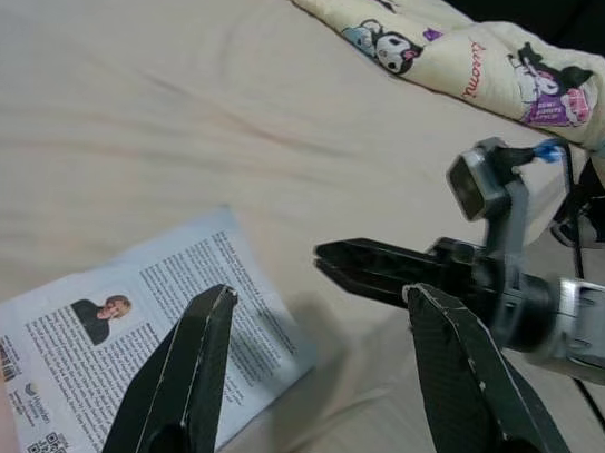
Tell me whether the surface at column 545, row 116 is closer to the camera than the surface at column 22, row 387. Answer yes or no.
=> No.
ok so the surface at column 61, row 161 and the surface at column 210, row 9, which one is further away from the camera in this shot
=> The surface at column 210, row 9.
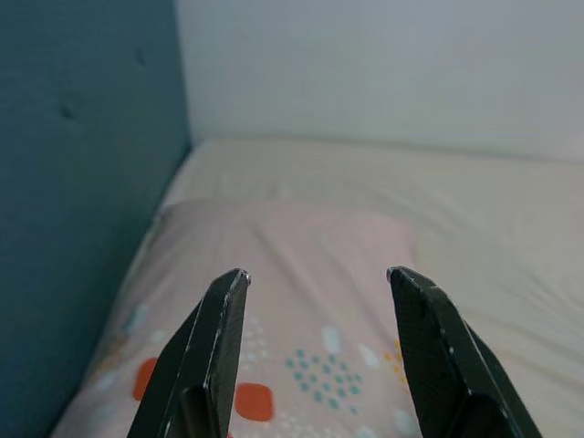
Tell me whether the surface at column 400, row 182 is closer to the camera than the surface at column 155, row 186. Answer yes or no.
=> No.
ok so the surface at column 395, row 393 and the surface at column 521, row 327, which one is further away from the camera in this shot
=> The surface at column 521, row 327.
